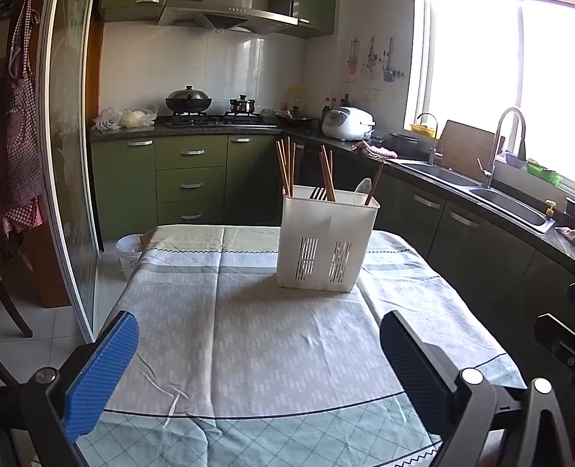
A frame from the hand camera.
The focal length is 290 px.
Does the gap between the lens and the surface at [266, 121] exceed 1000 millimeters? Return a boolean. true
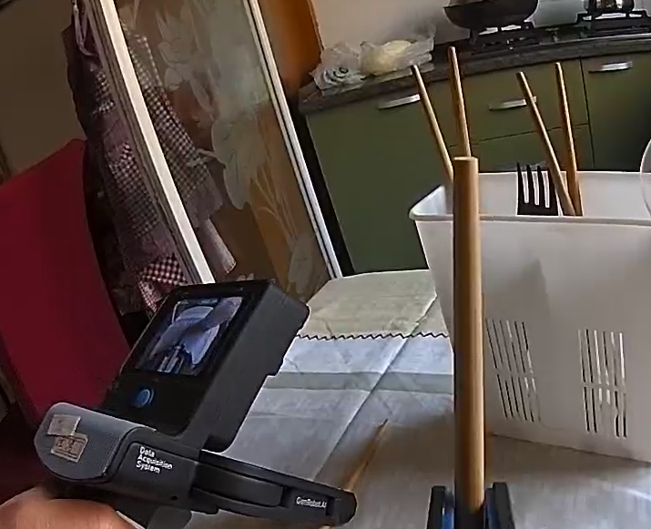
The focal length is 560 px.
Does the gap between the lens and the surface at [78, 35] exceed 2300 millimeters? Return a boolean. false
